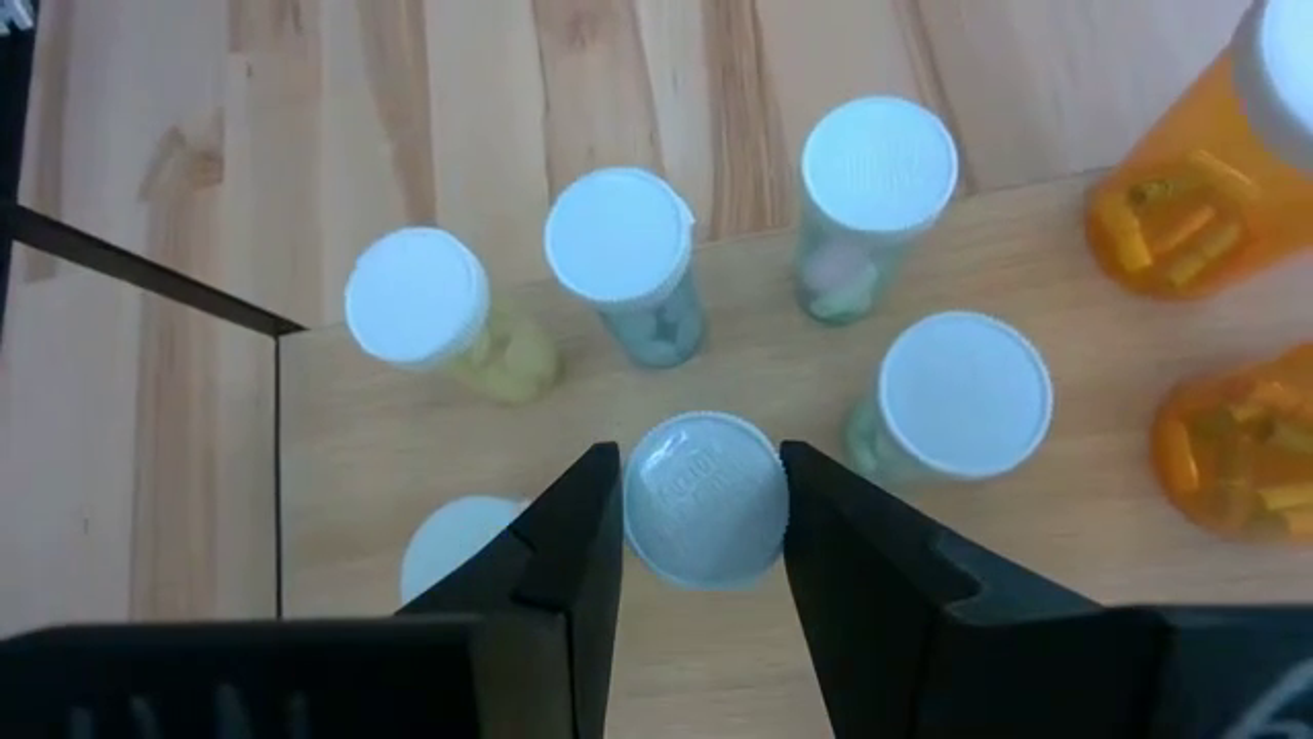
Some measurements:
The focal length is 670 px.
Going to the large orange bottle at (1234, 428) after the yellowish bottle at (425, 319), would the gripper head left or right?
right
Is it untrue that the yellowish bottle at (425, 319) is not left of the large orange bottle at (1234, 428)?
yes
